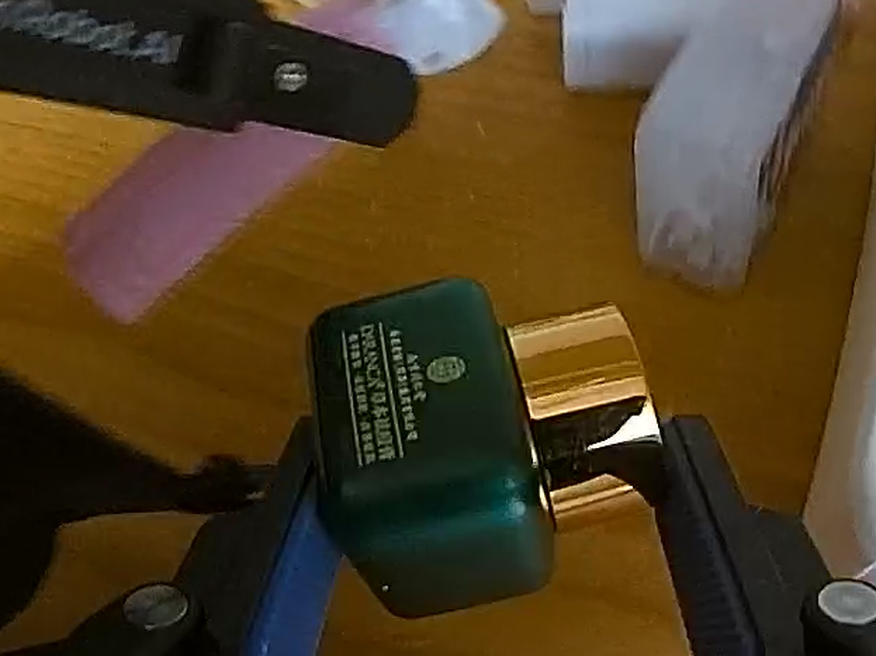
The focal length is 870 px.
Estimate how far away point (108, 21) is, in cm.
8.9
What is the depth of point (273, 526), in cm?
9.1
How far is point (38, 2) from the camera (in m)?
0.082
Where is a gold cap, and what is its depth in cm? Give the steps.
Location: (581, 372)
Edges: (568, 315), (616, 513)
Apparent span = √((616 - 568)² + (513 - 315)²) = 204 px
Actual span ≈ 2.7 cm
Depth = focal length × actual span / apparent span = 870 × 2.7 / 204 = 11.5 cm
